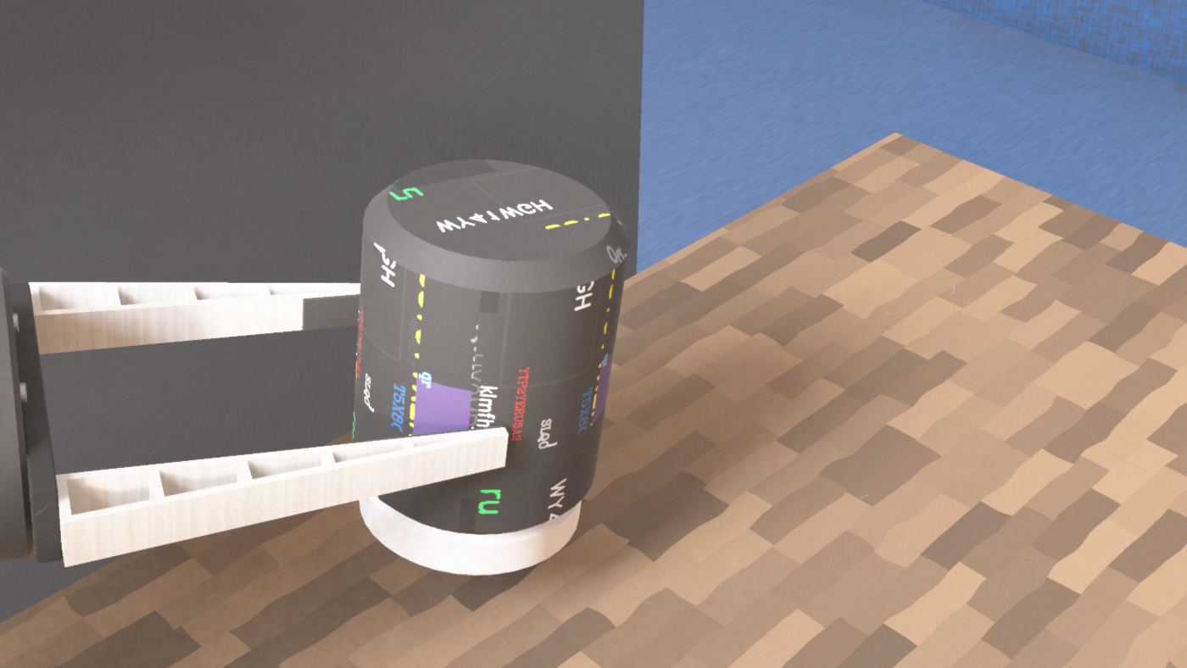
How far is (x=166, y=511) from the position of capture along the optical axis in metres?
0.361

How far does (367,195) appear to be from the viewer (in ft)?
2.474

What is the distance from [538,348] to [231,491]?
0.284 feet

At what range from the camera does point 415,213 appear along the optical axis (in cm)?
40.5

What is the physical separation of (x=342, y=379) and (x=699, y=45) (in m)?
1.787

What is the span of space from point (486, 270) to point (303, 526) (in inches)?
6.17

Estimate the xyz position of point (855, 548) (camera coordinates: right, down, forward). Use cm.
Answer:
(8.6, 7.0, 49.6)

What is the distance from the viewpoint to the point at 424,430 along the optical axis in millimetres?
411

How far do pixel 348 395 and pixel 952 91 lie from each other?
1.738 m

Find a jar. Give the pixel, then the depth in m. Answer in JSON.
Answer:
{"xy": [486, 348], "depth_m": 0.395}

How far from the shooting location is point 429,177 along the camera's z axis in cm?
42.5

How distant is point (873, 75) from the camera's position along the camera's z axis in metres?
2.395

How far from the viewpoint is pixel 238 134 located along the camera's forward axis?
681mm

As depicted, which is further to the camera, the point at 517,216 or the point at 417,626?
the point at 417,626

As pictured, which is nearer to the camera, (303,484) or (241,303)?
(303,484)

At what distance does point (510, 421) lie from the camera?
1.338 feet

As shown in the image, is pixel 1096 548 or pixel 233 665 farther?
pixel 1096 548

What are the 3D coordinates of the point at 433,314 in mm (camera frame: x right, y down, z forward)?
(-41, -5, 393)
